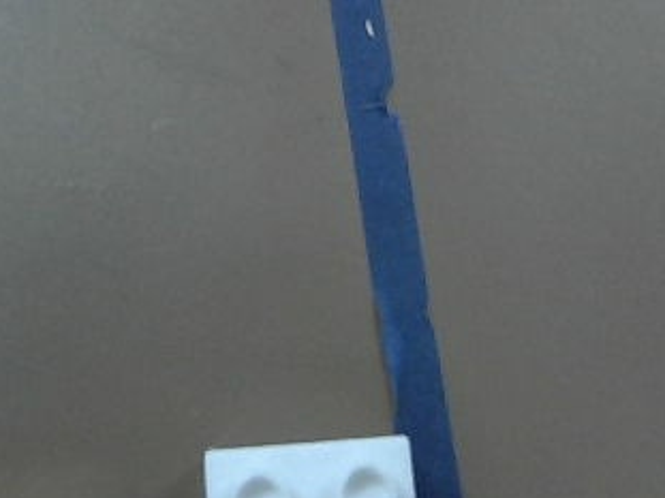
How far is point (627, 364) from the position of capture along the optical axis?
0.182 m

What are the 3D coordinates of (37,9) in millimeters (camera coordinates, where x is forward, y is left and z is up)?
(182, 55, 45)

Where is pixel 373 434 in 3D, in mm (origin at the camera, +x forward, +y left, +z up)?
(175, -7, -32)

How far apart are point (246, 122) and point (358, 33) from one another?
0.028 metres

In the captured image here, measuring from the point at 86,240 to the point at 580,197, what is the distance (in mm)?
91

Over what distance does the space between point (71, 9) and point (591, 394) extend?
118mm

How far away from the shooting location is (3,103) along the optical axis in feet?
0.584

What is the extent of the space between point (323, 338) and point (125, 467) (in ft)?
0.133

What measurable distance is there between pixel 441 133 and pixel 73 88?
0.069 m

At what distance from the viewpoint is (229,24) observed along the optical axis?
186 millimetres

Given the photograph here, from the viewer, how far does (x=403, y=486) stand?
15.4cm

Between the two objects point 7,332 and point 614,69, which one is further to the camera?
point 614,69

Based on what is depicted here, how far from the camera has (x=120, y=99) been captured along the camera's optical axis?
0.592 feet

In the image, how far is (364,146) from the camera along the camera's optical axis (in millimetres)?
184

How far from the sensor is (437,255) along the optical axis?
0.597 ft

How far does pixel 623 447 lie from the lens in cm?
17.9

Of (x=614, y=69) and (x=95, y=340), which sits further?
(x=614, y=69)

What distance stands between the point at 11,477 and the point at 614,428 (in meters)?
0.104

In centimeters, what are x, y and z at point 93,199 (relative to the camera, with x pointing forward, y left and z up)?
(17.7, 4.3, 0.9)

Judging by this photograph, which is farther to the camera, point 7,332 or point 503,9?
point 503,9

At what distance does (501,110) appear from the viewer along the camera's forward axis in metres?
0.188
